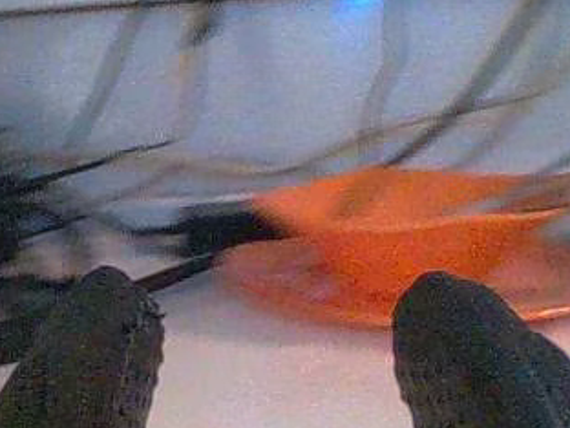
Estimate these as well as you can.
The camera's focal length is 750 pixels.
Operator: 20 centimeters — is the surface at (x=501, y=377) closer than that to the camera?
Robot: Yes.
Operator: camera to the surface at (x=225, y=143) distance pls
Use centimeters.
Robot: 63.6 centimeters.
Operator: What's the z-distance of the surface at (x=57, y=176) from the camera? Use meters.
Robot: 0.617 meters.
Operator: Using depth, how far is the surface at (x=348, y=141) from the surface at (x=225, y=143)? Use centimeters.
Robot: 10.3 centimeters.
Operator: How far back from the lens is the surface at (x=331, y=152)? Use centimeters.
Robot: 63.2 centimeters.
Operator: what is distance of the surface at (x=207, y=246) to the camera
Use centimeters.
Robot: 56.9 centimeters.
